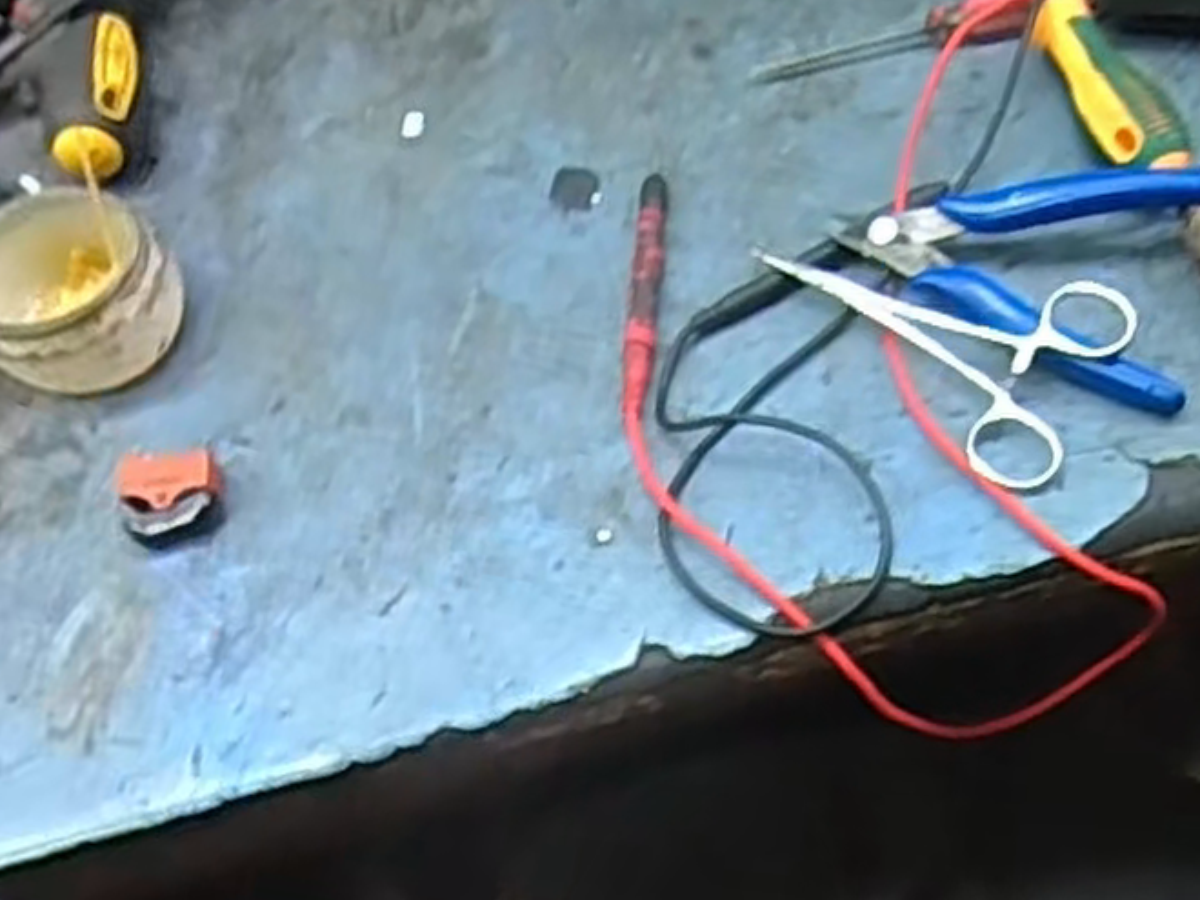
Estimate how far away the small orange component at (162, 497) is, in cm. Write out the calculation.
Opposite edges: (115, 491), (222, 491)
Actual size ≈ 3.2 cm
Apparent size = 222 - 115 = 107 px
Focal length ≈ 1390 px
Distance = focal length * actual size / apparent size = 1390 * 3.2 / 107 = 41.6 cm
